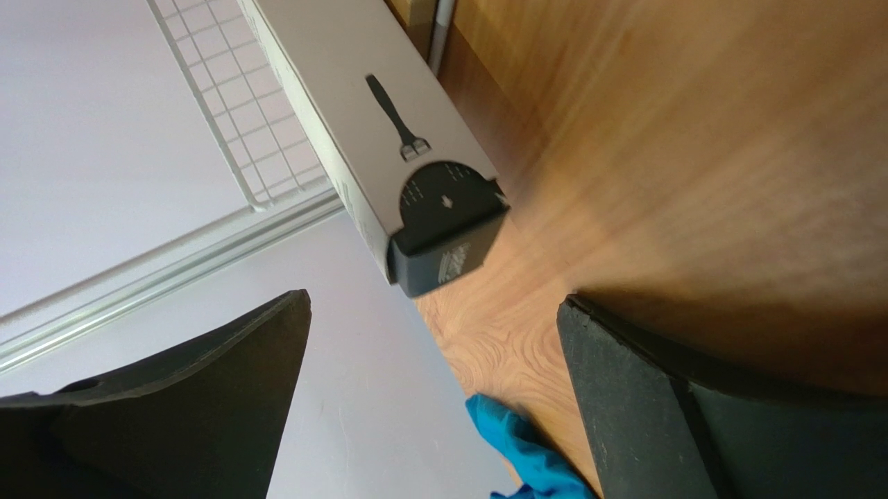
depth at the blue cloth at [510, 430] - 293 mm
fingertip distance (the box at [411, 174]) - 51 mm
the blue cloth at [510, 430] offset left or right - right by 48 mm
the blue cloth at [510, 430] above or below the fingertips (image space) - below
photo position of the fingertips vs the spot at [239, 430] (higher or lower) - higher
